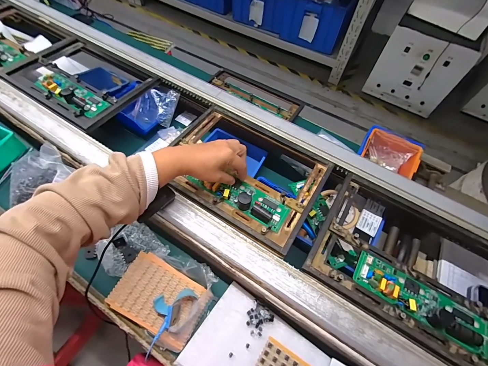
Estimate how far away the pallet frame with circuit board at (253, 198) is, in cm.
48.0
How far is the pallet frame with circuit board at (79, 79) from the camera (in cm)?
59.6
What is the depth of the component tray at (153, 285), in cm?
37.9
